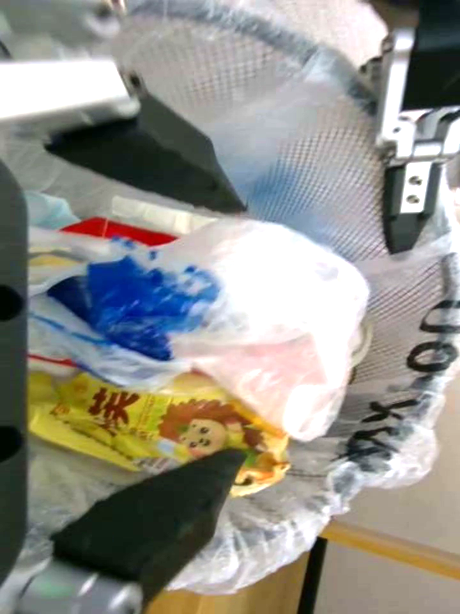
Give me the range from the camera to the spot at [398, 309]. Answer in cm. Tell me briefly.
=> I'd estimate 19.2 cm.
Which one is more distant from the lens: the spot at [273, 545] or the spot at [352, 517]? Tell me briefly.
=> My answer is the spot at [352, 517].
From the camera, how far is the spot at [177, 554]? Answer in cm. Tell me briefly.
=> Depth: 8.3 cm.
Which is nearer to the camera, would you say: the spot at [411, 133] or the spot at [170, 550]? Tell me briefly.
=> Closer: the spot at [170, 550]
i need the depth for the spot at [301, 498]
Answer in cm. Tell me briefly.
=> Roughly 15.5 cm from the viewpoint.
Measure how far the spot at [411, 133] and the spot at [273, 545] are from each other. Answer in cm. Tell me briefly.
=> approx 19.4 cm
